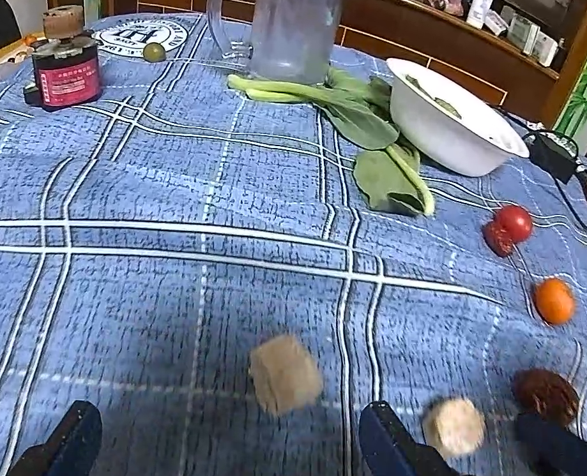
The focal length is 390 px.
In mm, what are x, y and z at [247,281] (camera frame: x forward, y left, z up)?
(188, 22, -21)

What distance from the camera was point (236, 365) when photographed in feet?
0.53

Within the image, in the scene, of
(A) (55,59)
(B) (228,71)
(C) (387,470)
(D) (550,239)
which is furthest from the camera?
(B) (228,71)

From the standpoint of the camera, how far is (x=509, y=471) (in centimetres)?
15.2

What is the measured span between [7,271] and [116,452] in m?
0.11

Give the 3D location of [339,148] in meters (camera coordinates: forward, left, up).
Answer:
(0.310, -0.038, 0.072)

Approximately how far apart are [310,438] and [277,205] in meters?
0.12

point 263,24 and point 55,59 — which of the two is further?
point 263,24

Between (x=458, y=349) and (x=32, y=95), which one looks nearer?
(x=458, y=349)

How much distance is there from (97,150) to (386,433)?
24.1 centimetres

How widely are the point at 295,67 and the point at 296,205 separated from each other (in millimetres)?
191

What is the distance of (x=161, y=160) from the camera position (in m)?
0.25

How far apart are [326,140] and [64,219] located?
20.6cm

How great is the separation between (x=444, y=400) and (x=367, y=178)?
6.47 inches

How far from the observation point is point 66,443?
74 millimetres

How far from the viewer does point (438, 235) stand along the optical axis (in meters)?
0.25

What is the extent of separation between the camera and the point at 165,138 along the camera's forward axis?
0.27 metres

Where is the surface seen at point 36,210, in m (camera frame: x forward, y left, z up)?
(0.175, 0.134, 0.019)

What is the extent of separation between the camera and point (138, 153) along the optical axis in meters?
0.25

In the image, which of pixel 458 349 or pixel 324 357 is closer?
pixel 324 357

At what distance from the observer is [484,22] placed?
0.74m

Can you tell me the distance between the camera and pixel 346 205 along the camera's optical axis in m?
0.26

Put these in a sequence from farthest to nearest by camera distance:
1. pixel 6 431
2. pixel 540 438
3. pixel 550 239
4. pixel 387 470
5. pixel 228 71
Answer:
1. pixel 228 71
2. pixel 550 239
3. pixel 540 438
4. pixel 6 431
5. pixel 387 470
